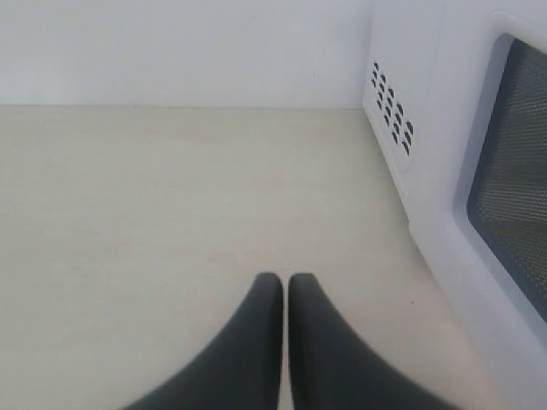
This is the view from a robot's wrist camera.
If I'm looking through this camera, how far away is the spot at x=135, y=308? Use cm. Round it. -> It's about 37cm away.
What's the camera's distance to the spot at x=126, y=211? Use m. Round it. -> Close to 0.47m.
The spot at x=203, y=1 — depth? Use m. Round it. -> The depth is 0.58m.
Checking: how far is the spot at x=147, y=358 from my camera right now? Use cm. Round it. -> Close to 33cm.
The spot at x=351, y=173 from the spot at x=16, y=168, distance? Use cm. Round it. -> Just about 34cm.
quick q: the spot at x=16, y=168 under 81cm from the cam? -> Yes.
